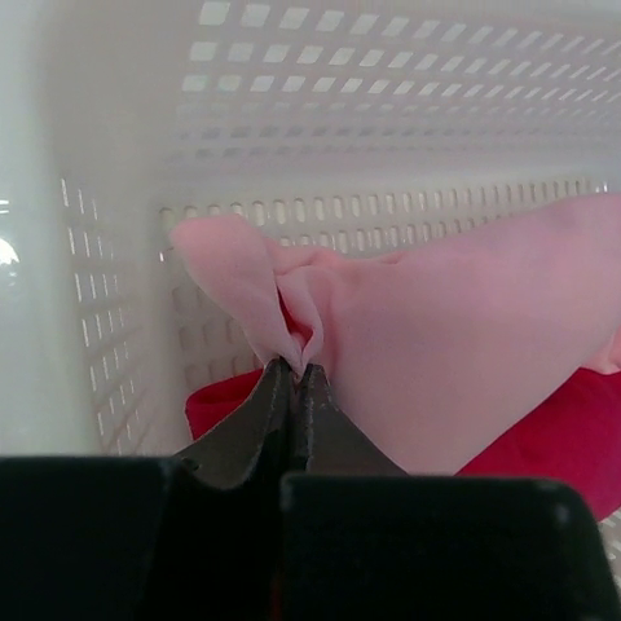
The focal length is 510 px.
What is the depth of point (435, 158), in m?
0.250
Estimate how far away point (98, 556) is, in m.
0.030
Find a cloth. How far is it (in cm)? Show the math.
Position in the image: (440, 339)
Opposite edges: (452, 236), (465, 464)
Size in the image = √((465 - 452)² + (464 - 236)²) = 228 px
Actual size ≈ 8.7 cm
Depth = focal length × actual size / size in the image = 510 × 8.7 / 228 = 19.5 cm
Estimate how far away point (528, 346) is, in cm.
19.9
